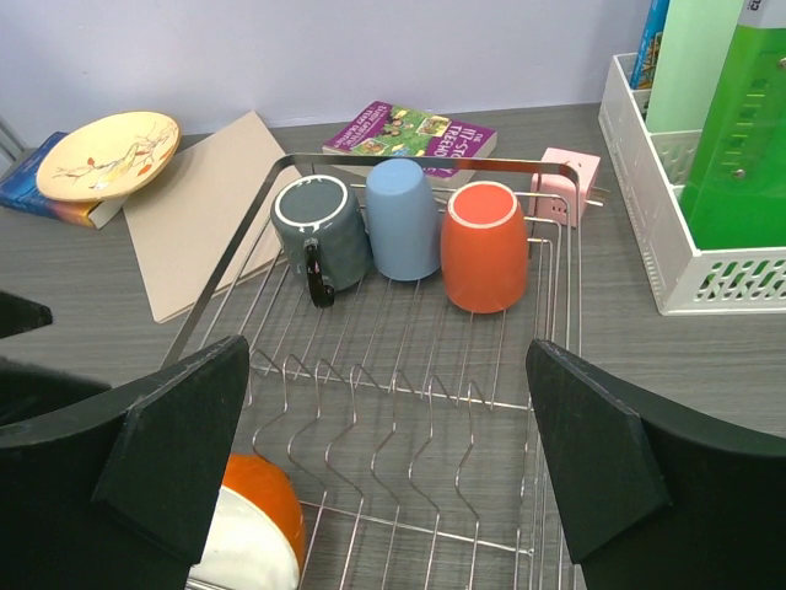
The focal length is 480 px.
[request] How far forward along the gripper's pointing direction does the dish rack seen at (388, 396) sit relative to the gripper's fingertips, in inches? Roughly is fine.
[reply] About 5 inches
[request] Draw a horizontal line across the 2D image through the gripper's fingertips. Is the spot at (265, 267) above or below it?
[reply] Above
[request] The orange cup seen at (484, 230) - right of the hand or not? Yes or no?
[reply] Yes
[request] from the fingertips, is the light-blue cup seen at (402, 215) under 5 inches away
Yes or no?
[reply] No
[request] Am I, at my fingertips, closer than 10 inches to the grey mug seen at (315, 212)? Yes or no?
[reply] No
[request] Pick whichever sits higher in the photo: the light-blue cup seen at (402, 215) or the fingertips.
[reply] The light-blue cup seen at (402, 215)
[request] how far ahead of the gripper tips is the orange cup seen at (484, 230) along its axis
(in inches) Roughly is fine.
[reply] About 8 inches
